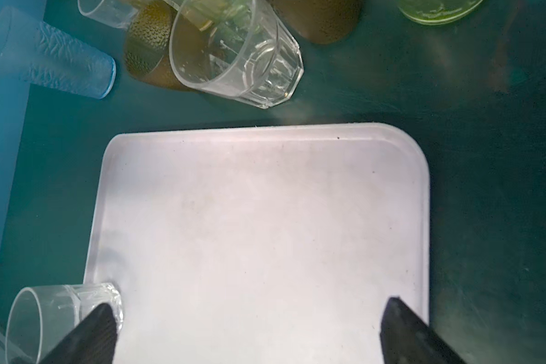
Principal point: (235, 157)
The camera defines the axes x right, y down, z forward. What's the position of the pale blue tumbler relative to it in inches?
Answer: (-9.9, -4.0, 14.7)
